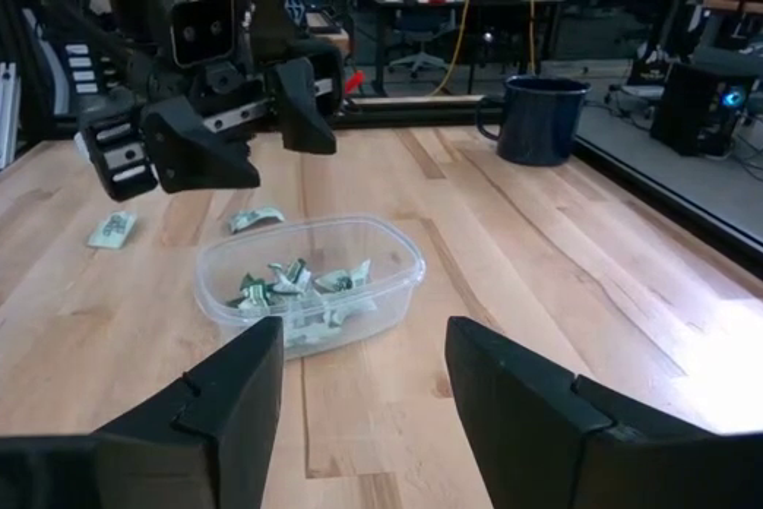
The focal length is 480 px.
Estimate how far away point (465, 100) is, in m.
0.74
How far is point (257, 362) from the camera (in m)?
0.08
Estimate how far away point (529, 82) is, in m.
0.58
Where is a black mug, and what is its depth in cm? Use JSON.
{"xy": [543, 104], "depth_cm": 54.4}
